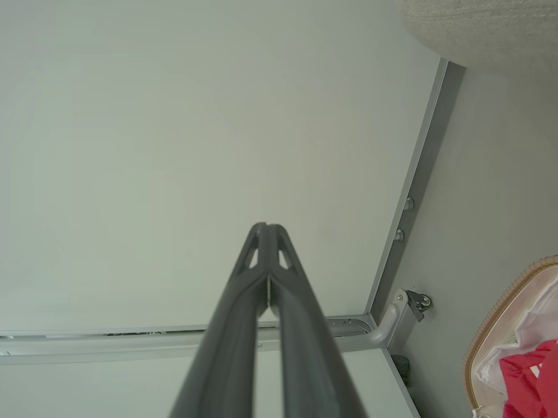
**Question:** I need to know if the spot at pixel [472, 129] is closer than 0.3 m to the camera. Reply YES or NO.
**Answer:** NO

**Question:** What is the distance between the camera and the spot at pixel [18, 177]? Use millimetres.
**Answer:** Depth: 572 mm.

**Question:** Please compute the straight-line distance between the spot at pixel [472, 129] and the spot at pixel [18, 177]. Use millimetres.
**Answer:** roughly 984 mm

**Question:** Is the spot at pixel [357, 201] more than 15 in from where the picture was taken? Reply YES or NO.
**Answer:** YES

